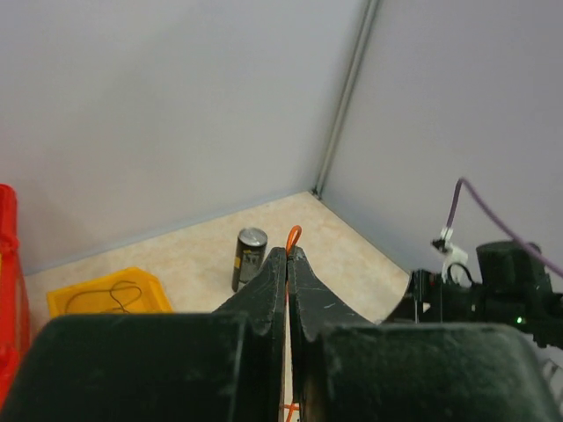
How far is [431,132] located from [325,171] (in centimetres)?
36.7

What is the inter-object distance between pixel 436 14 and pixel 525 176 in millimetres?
382

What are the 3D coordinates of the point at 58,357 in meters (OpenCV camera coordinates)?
(-0.021, 0.014, 0.032)

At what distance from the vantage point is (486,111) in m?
0.694

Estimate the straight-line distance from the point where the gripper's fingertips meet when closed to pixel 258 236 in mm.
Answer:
510

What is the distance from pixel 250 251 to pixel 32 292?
0.413m

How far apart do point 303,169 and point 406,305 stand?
1.993 feet

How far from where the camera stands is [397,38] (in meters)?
0.797

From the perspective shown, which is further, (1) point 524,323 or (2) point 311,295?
(1) point 524,323

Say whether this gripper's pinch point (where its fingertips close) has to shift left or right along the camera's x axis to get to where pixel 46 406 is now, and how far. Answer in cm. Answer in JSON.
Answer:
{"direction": "left", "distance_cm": 2.2}

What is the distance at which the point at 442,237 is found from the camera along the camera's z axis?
1.793 ft

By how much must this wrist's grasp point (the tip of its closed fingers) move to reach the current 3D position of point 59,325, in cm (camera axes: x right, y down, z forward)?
(-2.4, -0.8, -11.5)

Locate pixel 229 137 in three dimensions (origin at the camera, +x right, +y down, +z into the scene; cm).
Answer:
(-13.2, -17.1, 79.5)

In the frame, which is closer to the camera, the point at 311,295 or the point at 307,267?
the point at 311,295

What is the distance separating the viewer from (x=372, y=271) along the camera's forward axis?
0.854 metres

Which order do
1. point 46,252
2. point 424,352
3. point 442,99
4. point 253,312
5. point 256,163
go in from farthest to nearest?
point 256,163
point 442,99
point 46,252
point 253,312
point 424,352

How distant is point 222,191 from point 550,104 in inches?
27.92

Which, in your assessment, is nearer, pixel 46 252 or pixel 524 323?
pixel 524 323

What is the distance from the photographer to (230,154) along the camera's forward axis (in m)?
0.828

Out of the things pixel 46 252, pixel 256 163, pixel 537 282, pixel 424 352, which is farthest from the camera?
pixel 256 163

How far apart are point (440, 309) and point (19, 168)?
69.6 cm

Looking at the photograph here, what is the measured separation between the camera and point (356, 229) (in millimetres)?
1042

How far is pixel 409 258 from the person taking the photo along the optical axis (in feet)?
3.065

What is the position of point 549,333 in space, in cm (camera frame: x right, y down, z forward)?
(30.3, 14.0, 39.0)

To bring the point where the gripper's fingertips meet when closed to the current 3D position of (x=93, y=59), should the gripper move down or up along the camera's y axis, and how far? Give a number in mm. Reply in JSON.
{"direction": "up", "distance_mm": 259}

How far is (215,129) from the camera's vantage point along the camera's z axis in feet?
2.490

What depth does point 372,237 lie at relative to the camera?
100.7 centimetres
